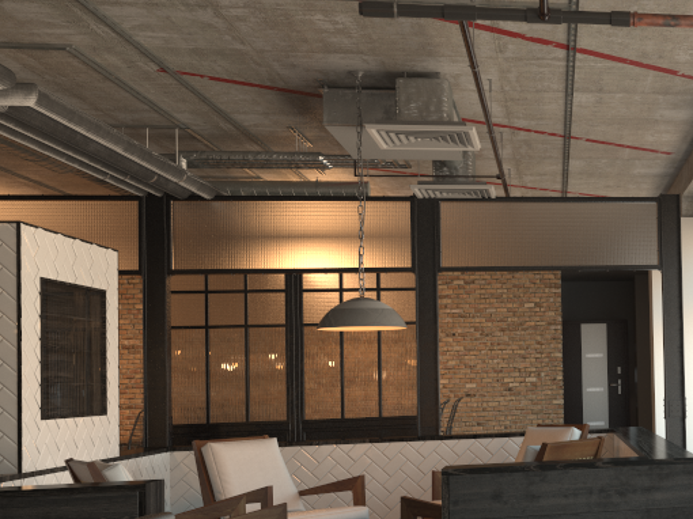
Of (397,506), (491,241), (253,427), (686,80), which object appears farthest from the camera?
(253,427)

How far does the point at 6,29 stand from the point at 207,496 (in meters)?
2.89

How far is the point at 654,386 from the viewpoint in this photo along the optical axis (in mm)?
12748

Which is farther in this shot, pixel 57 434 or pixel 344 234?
pixel 344 234

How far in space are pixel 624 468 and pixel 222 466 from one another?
3.39m

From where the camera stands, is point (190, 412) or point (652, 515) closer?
point (652, 515)

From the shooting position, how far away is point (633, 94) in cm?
751

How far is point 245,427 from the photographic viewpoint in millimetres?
10771

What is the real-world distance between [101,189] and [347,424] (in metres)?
3.30

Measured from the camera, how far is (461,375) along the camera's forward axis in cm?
1424

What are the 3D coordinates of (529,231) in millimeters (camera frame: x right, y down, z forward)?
(1398, -247, 9528)

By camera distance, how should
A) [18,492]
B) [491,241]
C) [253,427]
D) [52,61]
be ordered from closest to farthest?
[18,492] → [52,61] → [491,241] → [253,427]

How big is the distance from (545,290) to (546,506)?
9141 mm

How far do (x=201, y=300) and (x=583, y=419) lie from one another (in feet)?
23.6

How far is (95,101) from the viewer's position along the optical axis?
858 centimetres

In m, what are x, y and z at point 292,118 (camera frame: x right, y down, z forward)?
(-0.33, -0.98, 8.79)

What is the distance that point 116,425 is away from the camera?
26.4 ft

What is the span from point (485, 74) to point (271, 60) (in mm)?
1189

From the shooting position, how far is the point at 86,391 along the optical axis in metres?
7.66

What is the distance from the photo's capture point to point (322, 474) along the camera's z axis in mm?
8832

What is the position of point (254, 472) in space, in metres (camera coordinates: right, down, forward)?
(-0.55, 1.37, 8.02)

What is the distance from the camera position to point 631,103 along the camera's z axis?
25.5ft
